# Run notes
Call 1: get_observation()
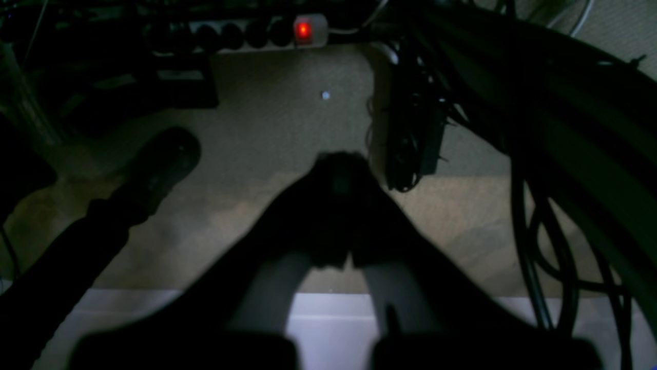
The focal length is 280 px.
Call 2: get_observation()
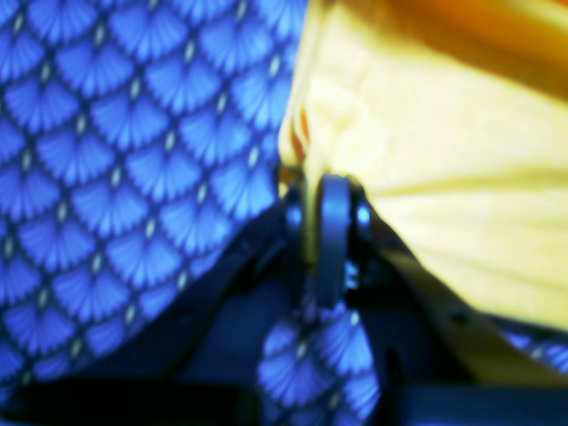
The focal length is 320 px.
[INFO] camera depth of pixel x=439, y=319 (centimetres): 5.9
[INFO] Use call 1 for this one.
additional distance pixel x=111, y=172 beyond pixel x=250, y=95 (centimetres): 16.0
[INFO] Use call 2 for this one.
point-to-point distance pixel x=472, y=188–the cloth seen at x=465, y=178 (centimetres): 0.5
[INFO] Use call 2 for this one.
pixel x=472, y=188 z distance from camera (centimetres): 12.0
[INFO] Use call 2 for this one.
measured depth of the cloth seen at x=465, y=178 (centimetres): 12.0
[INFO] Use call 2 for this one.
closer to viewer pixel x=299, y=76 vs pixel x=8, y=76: pixel x=299, y=76
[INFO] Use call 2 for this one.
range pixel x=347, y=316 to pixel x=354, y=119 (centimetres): 8.1
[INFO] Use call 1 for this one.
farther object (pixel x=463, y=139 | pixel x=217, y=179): pixel x=217, y=179
